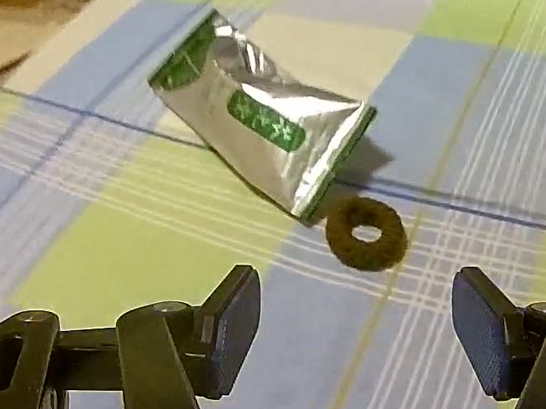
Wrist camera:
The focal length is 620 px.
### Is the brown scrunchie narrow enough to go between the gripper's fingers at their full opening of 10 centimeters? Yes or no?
Yes.

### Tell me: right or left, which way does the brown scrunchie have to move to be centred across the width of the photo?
Left.

